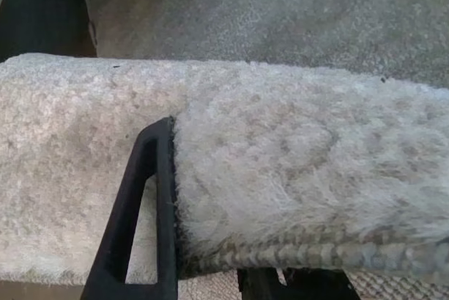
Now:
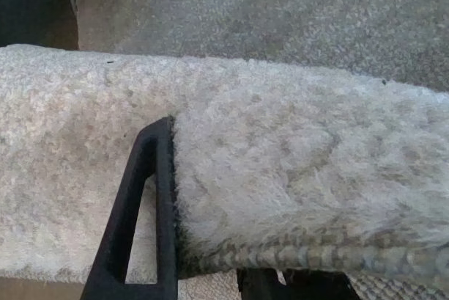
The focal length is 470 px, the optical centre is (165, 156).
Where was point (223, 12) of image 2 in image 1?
[241, 53]
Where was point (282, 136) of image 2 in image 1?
moved
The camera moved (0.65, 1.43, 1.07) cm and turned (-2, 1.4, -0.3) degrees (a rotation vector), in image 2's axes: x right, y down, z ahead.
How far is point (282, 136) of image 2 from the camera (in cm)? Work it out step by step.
Match in image 1: it moved, so can't triangulate
Depth by eye ≈ 11.2 cm
